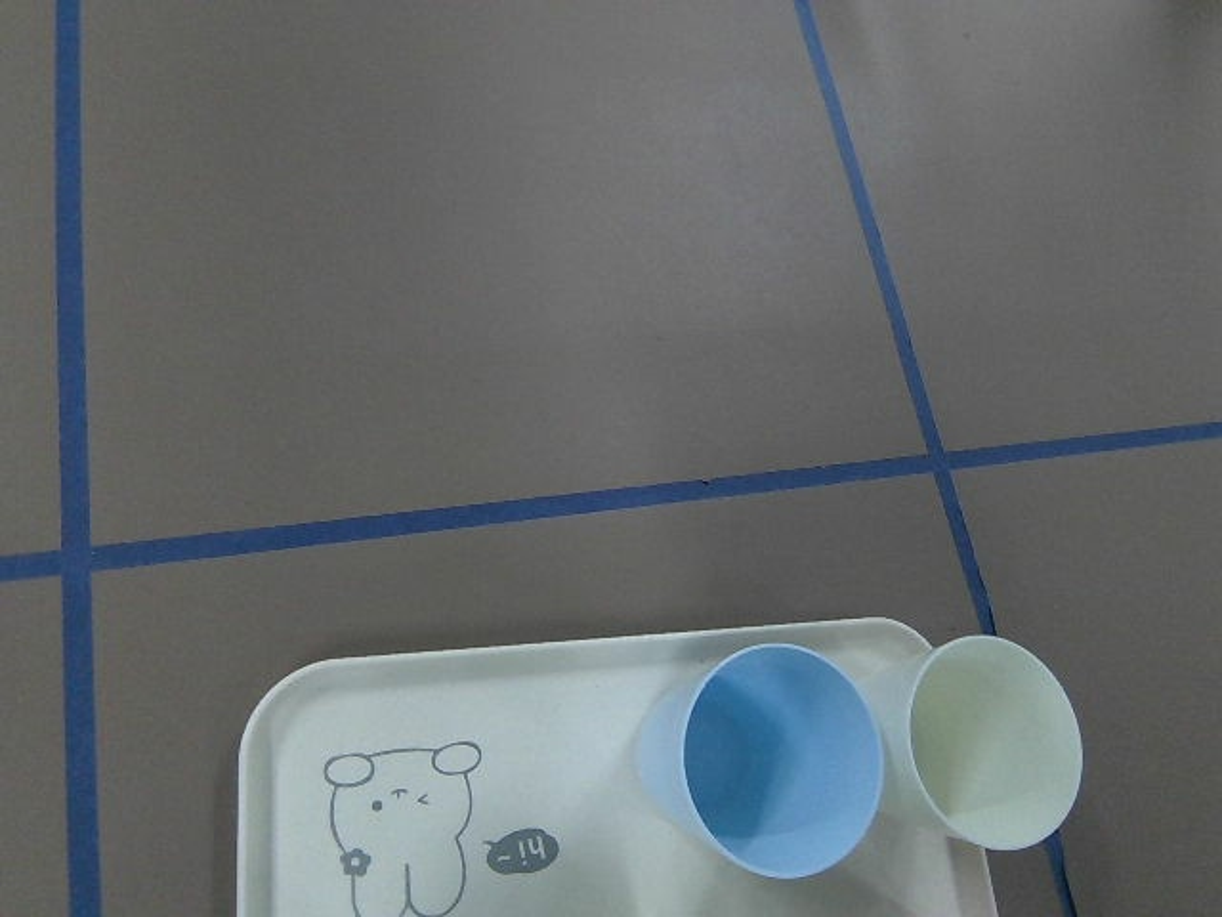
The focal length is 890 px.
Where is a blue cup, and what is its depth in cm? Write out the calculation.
Pixel: (757, 755)
Edges: (706, 672), (833, 863)
Size in pixels = √((833 - 706)² + (863 - 672)²) = 229 px
Real size ≈ 9.0 cm
Distance from the camera = focal length · real size / size in pixels = 890 · 9.0 / 229 = 35.0 cm
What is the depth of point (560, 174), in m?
0.457
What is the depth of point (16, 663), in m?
0.325
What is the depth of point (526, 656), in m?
0.370
